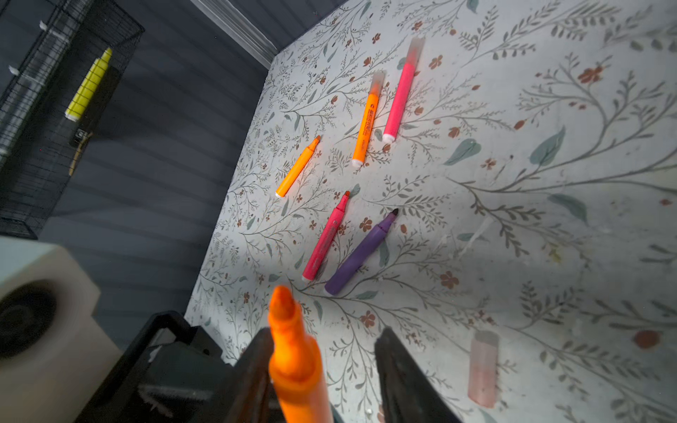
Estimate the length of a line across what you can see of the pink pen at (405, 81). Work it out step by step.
Physical size ≈ 13.7 cm
Opposite edges: (387, 142), (419, 38)
Apparent size = √((419 − 387)² + (142 − 38)²) = 109 px
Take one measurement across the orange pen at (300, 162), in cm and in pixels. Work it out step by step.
Physical size ≈ 12.2 cm
Opposite edges: (277, 197), (319, 135)
Apparent size = √((319 − 277)² + (197 − 135)²) = 75 px
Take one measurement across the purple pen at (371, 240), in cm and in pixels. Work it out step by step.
Physical size ≈ 11.7 cm
Opposite edges: (327, 292), (398, 210)
Apparent size = √((398 − 327)² + (292 − 210)²) = 108 px
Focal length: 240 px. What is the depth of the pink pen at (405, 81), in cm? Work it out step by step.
Distance = focal length × physical size / apparent size = 240 × 13.7 / 109 = 30.2 cm
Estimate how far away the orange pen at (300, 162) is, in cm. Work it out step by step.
Distance = focal length × physical size / apparent size = 240 × 12.2 / 75 = 39.0 cm
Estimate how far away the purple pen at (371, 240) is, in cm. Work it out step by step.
Distance = focal length × physical size / apparent size = 240 × 11.7 / 108 = 26.0 cm
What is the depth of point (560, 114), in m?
0.185
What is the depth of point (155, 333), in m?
0.132
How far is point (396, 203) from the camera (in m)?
0.261
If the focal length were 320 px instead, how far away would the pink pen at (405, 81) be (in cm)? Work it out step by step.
Distance = focal length × physical size / apparent size = 320 × 13.7 / 109 = 40.2 cm
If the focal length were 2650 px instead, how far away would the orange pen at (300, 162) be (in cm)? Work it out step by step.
Distance = focal length × physical size / apparent size = 2650 × 12.2 / 75 = 431.1 cm
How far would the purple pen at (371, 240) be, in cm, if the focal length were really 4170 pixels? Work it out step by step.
Distance = focal length × physical size / apparent size = 4170 × 11.7 / 108 = 451.8 cm
